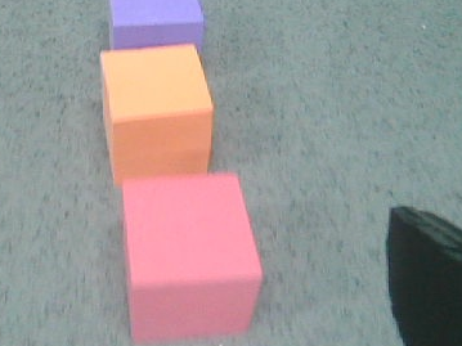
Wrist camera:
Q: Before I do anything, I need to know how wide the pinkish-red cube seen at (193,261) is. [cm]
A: 6.0 cm
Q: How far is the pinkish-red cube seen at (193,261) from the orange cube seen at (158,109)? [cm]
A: 9.8 cm
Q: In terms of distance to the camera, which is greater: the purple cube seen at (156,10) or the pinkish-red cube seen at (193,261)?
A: the purple cube
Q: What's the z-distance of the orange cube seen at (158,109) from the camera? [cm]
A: 35.5 cm
